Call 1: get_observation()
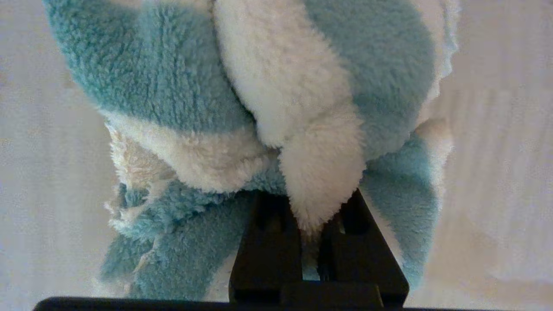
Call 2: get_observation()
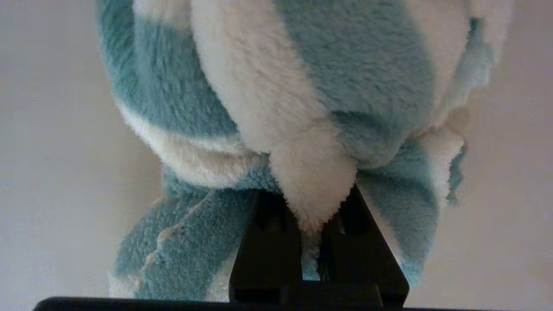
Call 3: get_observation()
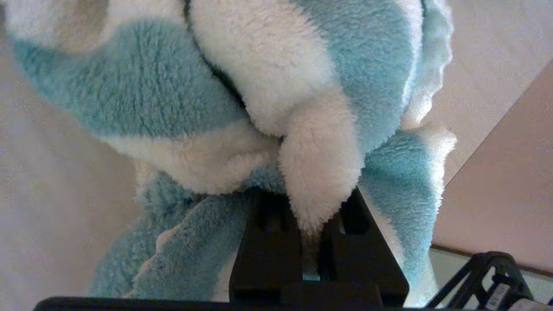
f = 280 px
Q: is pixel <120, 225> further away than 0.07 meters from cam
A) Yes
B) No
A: A) Yes
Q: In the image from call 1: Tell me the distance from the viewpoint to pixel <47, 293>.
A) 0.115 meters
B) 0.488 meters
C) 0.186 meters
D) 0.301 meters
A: C) 0.186 meters
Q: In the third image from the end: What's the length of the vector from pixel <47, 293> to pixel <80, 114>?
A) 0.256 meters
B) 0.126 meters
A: B) 0.126 meters
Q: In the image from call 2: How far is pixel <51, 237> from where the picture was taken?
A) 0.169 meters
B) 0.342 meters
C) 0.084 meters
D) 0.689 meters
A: A) 0.169 meters
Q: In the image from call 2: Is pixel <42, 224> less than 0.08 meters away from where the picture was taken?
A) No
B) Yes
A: A) No
